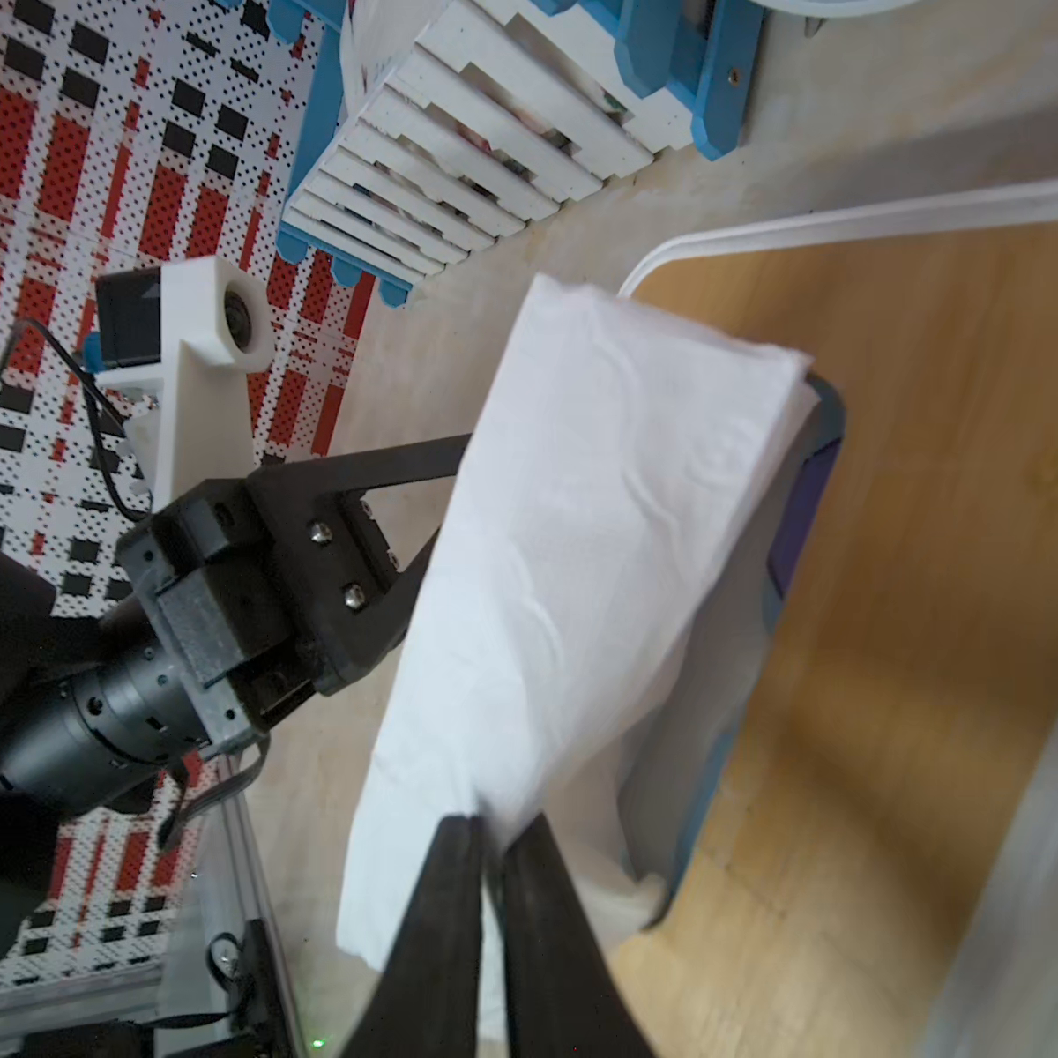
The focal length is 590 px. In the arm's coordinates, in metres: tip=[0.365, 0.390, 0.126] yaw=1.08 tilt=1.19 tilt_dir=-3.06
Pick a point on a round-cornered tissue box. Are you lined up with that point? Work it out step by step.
Round-cornered tissue box: at (1004, 198)
Spot straight below the gripper: (692, 850)
Error right in the picture ≈ 0.083 m
Error up in the picture ≈ 0.092 m
Picture right, in the arm's axes = (cos(yaw), sin(yaw)) = (cos(1.08), sin(1.08)) = (0.471, 0.882)
Picture up, in the arm's axes = (-sin(yaw), cos(yaw)) = (-0.882, 0.471)
Move = error right × picture right + error up × picture up = 0.083 × (0.471, 0.882) + 0.092 × (-0.882, 0.471) = (-0.042, 0.117) m
Target = tip + move = (0.365, 0.390) + (-0.042, 0.117) = (0.323, 0.507) m
Distance to move = √((-0.042)² + 0.117²) = 0.124 m
Lined up (within 0.02 m)? 0.124 ≥ 0.02, so no
